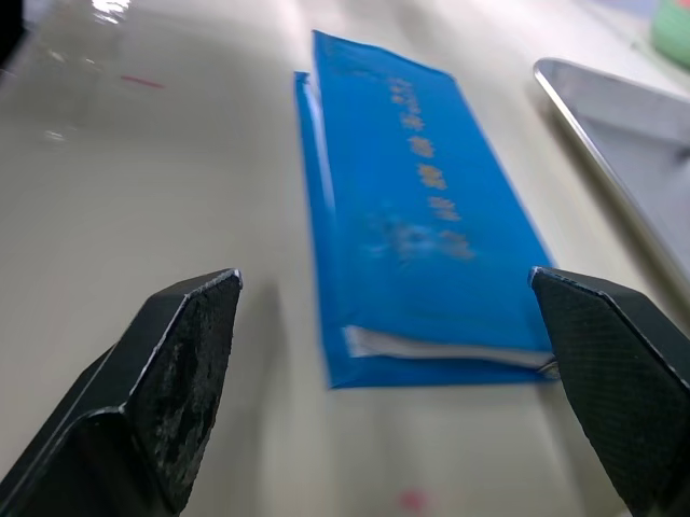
From the camera's point of view, is point (x=626, y=368) or point (x=560, y=303) farther away? Answer in a sentence. Point (x=560, y=303), it's more distant.
Check: point (x=661, y=455) nearer than 10cm to camera? Yes.
Checking: how far is point (x=638, y=323) from my camera right now? Answer in centimetres. Round it. Answer in a sentence. It's about 7cm away.
Which one is closer up, point (x=455, y=210) or point (x=419, y=268)? Answer in a sentence. The closer one is point (x=419, y=268).
please estimate depth for point (x=454, y=371)
Answer in centimetres. Round it. Answer in a sentence. Its depth is about 11cm.
